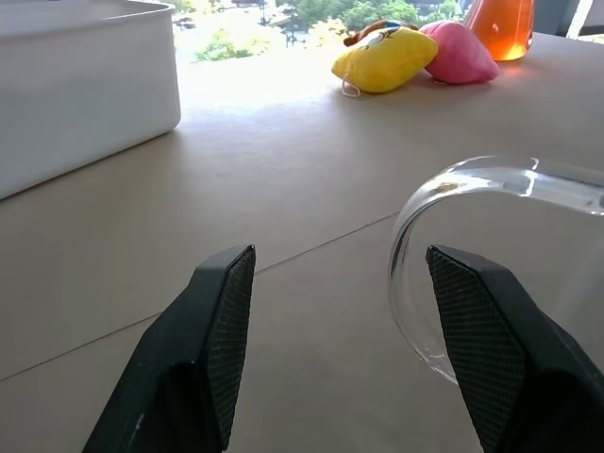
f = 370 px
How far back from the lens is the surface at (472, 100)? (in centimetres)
39.7 cm

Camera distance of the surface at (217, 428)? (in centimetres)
6.6 cm

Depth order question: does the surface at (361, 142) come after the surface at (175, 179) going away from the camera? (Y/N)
Y

